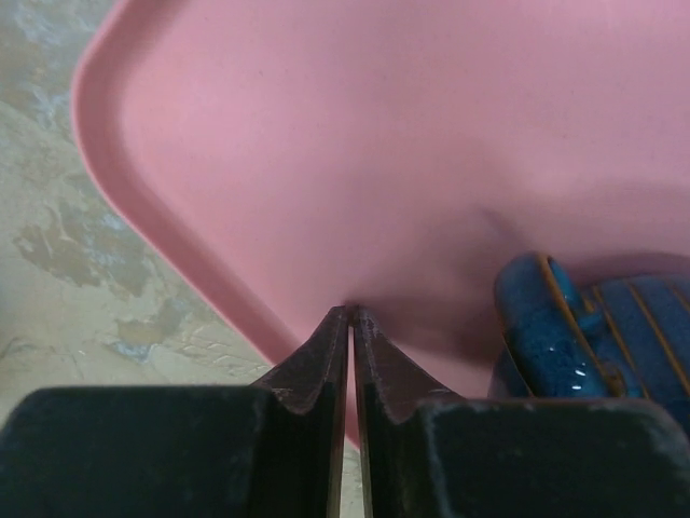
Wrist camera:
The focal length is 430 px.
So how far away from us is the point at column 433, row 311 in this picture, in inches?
5.6 inches
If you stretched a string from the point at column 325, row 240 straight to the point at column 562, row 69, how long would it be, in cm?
8.1 centimeters
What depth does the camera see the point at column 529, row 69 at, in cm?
10.3 centimeters
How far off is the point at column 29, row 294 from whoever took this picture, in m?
0.188 meters
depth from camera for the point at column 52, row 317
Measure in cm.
19.3 centimeters
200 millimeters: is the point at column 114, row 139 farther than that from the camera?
No
